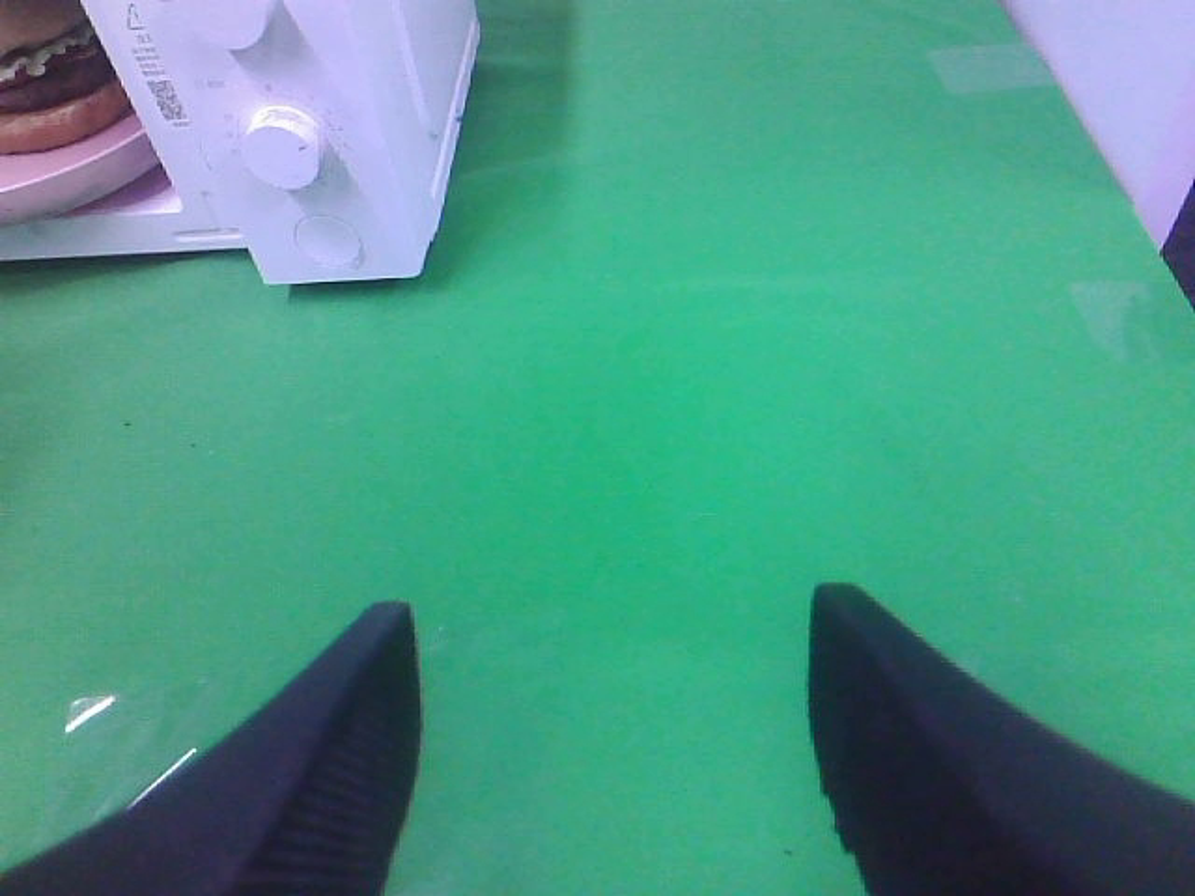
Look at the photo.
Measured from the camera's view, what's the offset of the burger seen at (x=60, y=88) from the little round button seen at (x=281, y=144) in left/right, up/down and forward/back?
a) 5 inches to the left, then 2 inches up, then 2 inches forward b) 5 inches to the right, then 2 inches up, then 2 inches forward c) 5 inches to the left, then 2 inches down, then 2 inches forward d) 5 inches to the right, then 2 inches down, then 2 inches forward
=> a
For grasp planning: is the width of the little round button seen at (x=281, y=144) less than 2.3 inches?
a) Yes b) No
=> a
